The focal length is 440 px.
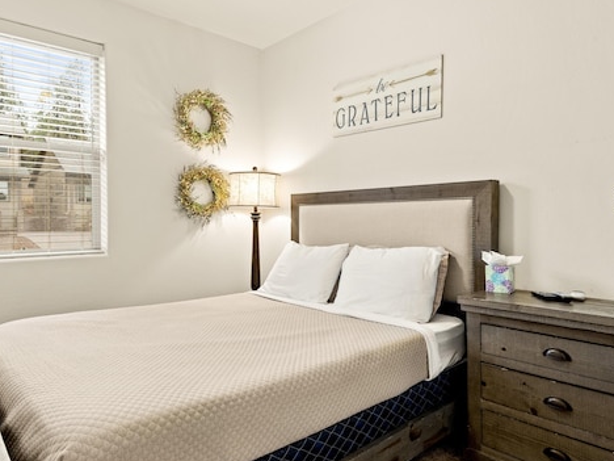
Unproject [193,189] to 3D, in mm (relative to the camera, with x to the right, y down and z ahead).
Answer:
(-889, -320, 3435)

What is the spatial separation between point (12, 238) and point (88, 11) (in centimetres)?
157

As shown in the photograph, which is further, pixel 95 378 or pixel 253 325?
pixel 253 325

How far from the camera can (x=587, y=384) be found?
168 centimetres

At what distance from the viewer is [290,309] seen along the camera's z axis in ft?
8.34

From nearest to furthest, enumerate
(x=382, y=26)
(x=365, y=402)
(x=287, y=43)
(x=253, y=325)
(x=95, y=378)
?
(x=95, y=378), (x=365, y=402), (x=253, y=325), (x=382, y=26), (x=287, y=43)

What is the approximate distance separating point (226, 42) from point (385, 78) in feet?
4.94

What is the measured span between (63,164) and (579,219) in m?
3.06

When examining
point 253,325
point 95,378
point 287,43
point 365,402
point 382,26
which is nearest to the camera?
point 95,378

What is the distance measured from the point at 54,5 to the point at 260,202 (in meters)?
1.88

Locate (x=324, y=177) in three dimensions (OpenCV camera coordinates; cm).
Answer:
(13, -40, 334)

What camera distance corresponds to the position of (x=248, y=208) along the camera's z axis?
3.81 meters

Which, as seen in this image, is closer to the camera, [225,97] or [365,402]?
[365,402]

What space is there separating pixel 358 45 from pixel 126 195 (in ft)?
6.42

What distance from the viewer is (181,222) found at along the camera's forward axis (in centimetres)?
339

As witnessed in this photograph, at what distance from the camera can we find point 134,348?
1.72m

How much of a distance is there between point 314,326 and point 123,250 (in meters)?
1.68

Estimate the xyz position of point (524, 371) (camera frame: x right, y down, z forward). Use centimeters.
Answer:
(91, 59, 186)

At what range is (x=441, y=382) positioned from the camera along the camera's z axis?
2112 millimetres

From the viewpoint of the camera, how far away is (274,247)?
12.3 feet

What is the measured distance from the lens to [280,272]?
2.98m

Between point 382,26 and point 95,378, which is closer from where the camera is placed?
point 95,378

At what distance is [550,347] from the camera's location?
1.78 meters
